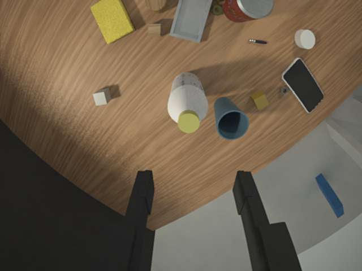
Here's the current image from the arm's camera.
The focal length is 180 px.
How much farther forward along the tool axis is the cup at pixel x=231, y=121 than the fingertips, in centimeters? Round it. Approx. 25 centimeters.
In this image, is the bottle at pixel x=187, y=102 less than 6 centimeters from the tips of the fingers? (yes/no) No.
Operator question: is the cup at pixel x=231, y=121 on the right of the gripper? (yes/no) Yes.
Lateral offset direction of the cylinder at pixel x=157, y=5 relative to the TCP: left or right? Left.
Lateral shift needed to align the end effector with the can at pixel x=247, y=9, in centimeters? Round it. Right 9 centimeters.
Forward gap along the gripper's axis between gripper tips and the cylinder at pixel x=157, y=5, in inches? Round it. Approx. 10 inches.
